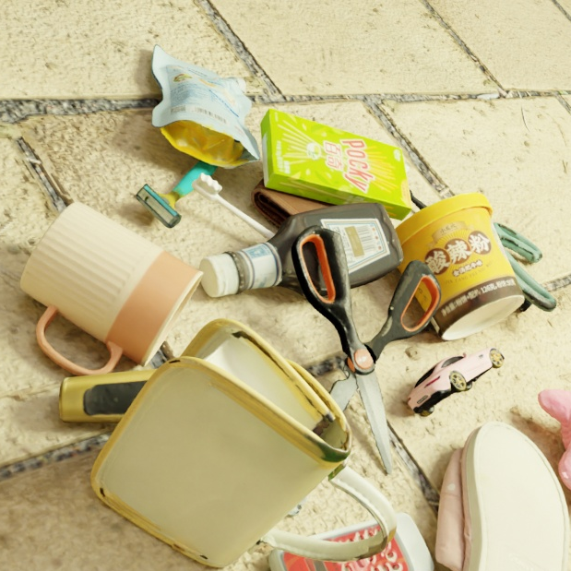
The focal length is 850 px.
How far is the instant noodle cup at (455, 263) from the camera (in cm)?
85.9
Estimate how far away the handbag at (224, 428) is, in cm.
54.3
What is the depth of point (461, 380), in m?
0.78
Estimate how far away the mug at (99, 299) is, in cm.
62.6
